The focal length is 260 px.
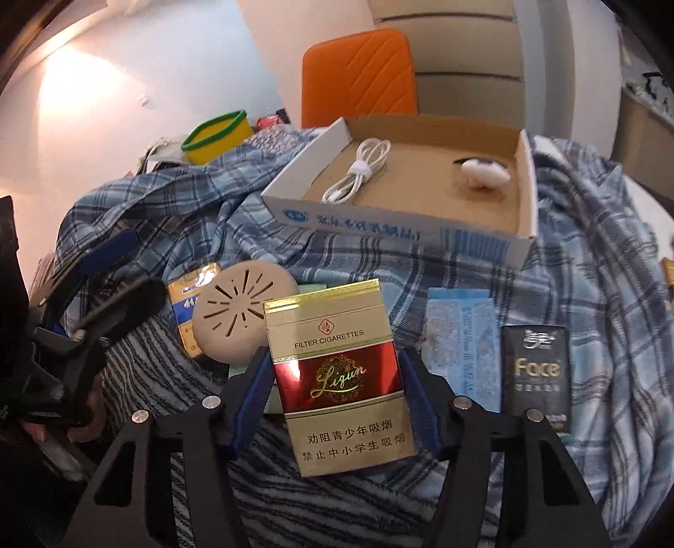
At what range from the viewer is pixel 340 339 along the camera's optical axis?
0.110m

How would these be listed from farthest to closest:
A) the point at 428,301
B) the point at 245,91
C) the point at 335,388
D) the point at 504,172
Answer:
the point at 245,91 > the point at 504,172 > the point at 428,301 > the point at 335,388

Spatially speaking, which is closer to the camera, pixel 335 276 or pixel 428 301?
pixel 428 301

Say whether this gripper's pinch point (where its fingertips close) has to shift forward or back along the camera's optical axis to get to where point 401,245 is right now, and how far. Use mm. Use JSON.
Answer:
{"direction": "forward", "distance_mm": 59}

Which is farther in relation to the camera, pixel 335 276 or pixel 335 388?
pixel 335 276

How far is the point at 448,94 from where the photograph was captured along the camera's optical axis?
70.1cm

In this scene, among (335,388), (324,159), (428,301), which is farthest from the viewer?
(324,159)

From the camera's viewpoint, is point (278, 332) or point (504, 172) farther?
point (504, 172)

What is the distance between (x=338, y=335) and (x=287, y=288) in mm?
67

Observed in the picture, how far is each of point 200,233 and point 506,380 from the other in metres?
0.342

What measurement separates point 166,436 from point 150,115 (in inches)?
110.51

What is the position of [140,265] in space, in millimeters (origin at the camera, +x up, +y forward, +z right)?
(23, 251, -242)

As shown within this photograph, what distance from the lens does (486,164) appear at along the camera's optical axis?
18.7cm

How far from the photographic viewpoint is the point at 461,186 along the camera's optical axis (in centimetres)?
22.2

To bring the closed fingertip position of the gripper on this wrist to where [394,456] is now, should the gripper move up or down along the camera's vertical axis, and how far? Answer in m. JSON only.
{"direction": "down", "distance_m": 0.039}

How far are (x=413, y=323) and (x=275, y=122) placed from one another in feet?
9.361

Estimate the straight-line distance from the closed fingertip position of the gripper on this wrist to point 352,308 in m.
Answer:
0.030

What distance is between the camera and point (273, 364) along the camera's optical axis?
4.22 inches

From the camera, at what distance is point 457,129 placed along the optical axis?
0.791 ft

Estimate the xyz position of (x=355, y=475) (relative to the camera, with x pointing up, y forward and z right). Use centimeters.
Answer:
(-9.7, 10.5, 0.9)

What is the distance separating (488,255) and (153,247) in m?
0.366

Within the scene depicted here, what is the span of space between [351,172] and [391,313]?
0.532 feet

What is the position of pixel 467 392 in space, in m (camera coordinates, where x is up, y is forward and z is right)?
(-0.052, 0.105, 0.063)

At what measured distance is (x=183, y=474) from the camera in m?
0.103

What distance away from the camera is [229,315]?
0.161 metres

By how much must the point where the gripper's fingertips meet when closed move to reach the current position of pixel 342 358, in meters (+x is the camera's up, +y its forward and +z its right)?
(0.005, -0.022, 0.001)

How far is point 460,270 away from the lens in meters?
0.166
